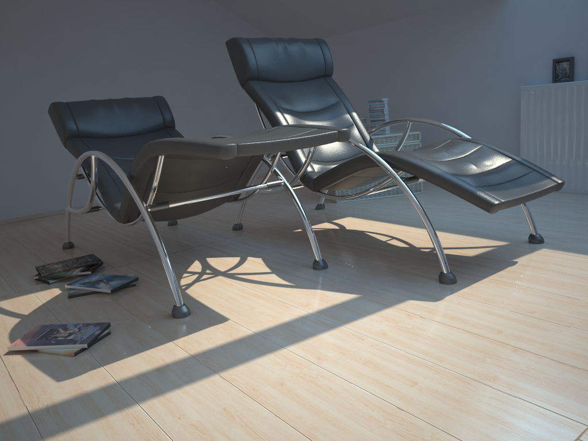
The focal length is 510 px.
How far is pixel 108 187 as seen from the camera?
2750 millimetres

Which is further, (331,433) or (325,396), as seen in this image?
(325,396)

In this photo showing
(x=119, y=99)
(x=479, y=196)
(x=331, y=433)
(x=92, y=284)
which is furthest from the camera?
(x=119, y=99)

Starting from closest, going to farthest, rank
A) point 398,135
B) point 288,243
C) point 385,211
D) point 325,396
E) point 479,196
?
point 325,396, point 479,196, point 288,243, point 385,211, point 398,135

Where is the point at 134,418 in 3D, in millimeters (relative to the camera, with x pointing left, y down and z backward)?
(437, 543, -1398)

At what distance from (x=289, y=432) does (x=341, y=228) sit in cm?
212

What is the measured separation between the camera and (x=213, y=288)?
239 centimetres

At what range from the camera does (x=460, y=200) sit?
3.84 meters

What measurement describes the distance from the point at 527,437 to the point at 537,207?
101 inches

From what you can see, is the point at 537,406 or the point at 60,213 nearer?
the point at 537,406

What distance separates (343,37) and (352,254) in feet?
11.2

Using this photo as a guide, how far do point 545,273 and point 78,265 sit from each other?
2328mm

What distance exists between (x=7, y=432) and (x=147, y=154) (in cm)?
114

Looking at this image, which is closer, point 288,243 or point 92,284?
point 92,284

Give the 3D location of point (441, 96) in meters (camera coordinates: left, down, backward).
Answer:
(-1.33, -1.12, -4.60)

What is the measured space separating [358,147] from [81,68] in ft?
11.4

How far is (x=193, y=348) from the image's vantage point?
1.79 metres

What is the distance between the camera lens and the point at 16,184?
458cm

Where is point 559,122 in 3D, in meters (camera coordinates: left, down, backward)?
(-1.94, -0.72, -3.72)

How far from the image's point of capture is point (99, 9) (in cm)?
483

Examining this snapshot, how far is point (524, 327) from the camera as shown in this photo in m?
1.73

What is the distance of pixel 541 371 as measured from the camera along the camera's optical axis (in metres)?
1.45

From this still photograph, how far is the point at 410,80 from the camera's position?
4.83 m
